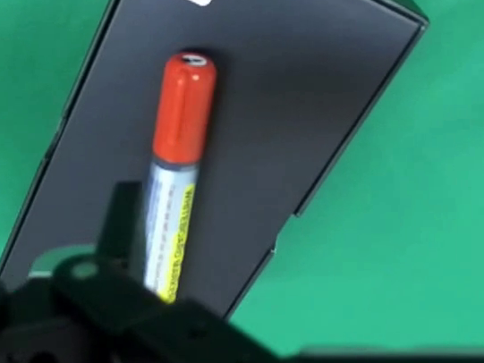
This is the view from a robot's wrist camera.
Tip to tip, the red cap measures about 4.1 cm.
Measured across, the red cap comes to 1.8 cm.
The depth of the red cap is 22.1 cm.
